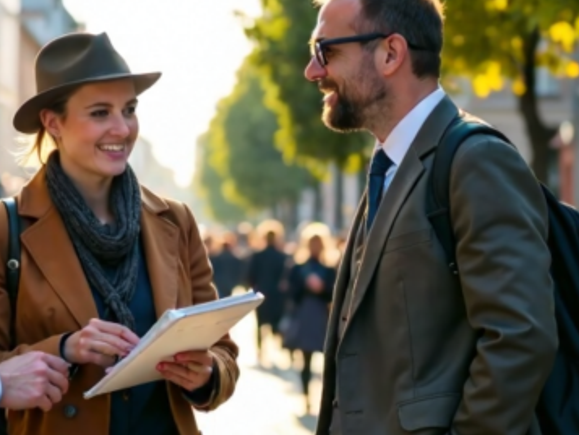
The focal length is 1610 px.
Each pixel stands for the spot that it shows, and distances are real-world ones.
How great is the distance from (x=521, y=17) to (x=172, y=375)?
13627 mm

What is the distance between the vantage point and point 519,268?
3647mm

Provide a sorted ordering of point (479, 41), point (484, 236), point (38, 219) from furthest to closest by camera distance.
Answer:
point (479, 41) → point (38, 219) → point (484, 236)

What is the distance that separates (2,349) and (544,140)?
56.3 feet

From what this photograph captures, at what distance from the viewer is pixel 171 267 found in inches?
175

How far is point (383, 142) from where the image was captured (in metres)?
4.10

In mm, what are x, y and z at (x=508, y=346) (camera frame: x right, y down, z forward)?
(487, 287, 3627)

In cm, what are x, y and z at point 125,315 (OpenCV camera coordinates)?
(-44, 26, 430)

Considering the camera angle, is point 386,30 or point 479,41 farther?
point 479,41

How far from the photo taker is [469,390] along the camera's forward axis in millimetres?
3642

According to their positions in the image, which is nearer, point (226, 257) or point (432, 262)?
point (432, 262)

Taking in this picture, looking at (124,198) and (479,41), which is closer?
(124,198)

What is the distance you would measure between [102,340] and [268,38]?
2360 centimetres

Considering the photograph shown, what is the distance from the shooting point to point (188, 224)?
4.64 meters

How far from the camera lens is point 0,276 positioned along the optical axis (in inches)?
170

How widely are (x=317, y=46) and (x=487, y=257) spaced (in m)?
0.79

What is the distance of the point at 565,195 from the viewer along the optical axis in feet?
136

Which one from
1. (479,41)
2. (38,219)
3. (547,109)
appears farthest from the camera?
(547,109)

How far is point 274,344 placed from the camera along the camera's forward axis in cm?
3330

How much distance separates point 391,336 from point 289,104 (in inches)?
1285

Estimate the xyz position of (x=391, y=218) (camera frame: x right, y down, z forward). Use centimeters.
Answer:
(24, 0, 387)

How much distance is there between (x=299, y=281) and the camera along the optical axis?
691 inches

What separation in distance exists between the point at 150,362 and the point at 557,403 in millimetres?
974
